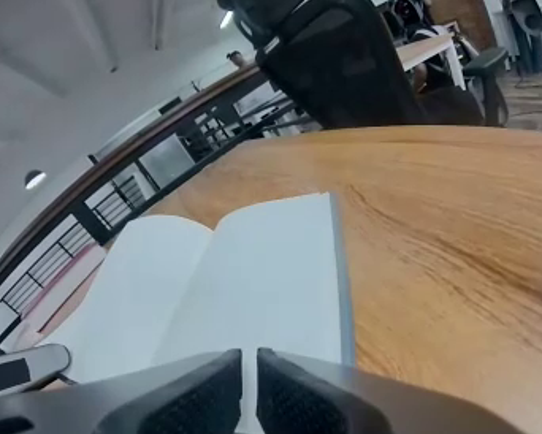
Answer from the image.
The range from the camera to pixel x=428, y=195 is 17.0cm.
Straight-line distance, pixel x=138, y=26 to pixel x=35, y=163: 356.6cm.
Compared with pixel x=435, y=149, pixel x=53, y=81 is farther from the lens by 283.4cm.
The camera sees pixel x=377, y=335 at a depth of 10.9cm.
